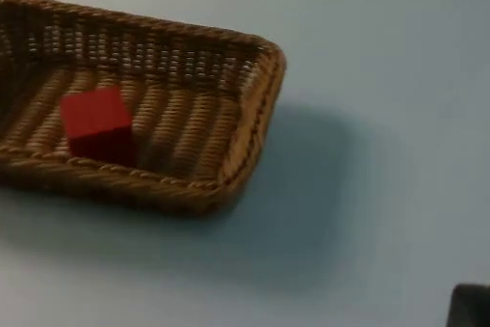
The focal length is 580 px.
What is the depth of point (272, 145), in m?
0.542
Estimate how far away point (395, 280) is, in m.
0.451
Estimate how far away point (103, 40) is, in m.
0.574
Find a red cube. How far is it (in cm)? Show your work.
Pixel: (95, 116)
Endpoints: (67, 137), (131, 124)
Span in pixels = √((131 − 67)² + (137 − 124)²) = 65 px
True span ≈ 5.0 cm
Depth = focal length × true span / span in pixels = 580 × 5.0 / 65 = 44.6 cm
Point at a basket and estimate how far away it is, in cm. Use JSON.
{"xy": [200, 87], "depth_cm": 57.9}
